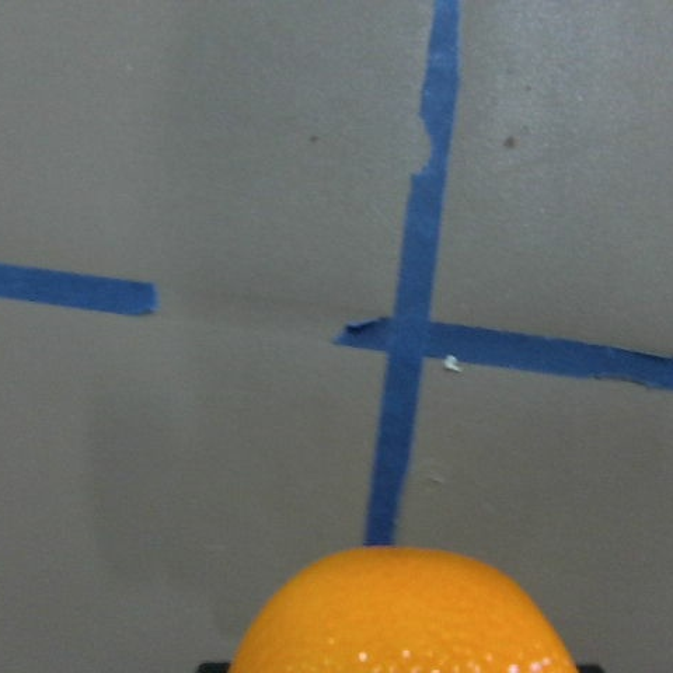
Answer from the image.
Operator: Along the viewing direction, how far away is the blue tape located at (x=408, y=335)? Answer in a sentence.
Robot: It's roughly 18 centimeters from the lens.
